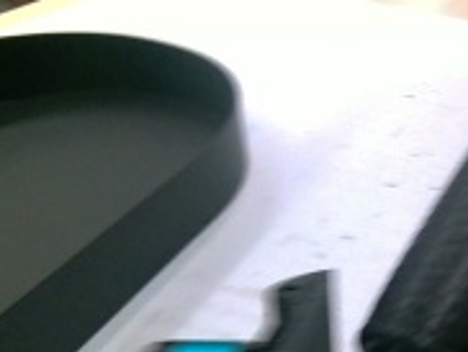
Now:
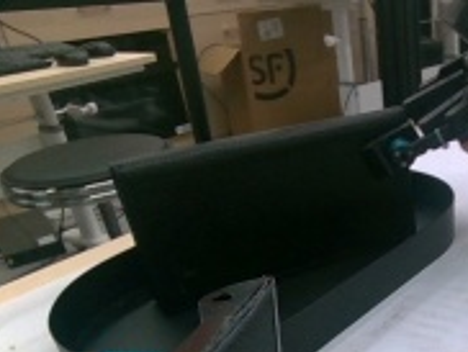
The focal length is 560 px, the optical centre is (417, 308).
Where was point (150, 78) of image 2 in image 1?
out of view
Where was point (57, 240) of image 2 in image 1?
out of view
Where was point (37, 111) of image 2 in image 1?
out of view
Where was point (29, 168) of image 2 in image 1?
out of view
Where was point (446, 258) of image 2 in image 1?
[231, 216]
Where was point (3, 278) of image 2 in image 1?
out of view
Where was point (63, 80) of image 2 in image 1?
out of view
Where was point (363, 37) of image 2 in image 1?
out of view
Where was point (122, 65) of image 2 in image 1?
out of view
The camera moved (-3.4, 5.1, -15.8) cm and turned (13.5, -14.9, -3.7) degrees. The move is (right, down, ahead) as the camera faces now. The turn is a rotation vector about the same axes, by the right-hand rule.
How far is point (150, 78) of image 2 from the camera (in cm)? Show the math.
In image 1: out of view, so can't triangulate
Estimated depth ~ 256.4 cm
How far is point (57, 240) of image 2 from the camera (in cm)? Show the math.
In image 1: out of view, so can't triangulate
Estimated depth ~ 191.9 cm
